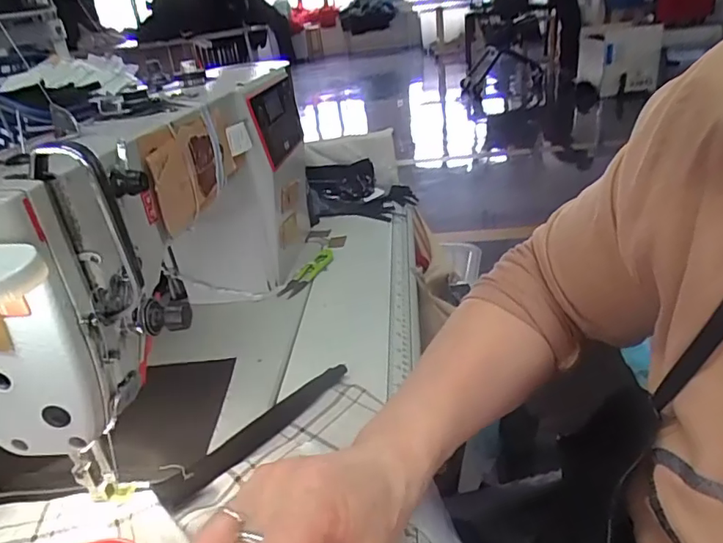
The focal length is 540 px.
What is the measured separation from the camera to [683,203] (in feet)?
0.794

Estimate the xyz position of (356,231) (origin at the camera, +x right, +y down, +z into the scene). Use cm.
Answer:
(-0.7, -5.5, 74.0)

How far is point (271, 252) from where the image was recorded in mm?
582

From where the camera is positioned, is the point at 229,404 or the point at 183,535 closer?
the point at 183,535

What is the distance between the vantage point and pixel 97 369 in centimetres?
29.8

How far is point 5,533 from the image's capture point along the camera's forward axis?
34.3 cm

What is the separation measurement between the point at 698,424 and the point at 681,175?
0.364ft

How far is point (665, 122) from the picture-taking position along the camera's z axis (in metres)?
0.256

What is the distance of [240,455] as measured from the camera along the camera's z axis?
381 mm

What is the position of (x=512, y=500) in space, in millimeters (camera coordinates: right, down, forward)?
(154, 234, 546)

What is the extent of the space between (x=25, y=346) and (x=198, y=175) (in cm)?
18.0

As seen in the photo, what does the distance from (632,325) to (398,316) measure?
24.4cm

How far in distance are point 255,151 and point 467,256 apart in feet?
3.422

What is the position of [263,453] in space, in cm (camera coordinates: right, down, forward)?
(-6.9, 12.8, 37.6)

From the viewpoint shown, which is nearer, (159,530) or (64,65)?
(159,530)

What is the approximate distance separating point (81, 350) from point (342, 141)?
25.44 inches

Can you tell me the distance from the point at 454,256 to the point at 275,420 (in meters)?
1.116

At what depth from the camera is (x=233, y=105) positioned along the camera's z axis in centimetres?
47.7

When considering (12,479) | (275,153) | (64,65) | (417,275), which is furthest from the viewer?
(417,275)

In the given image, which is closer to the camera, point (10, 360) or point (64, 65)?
point (10, 360)

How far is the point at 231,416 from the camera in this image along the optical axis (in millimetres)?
416

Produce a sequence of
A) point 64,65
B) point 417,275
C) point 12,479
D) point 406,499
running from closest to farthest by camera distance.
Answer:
1. point 406,499
2. point 12,479
3. point 64,65
4. point 417,275

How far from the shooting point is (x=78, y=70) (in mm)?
489
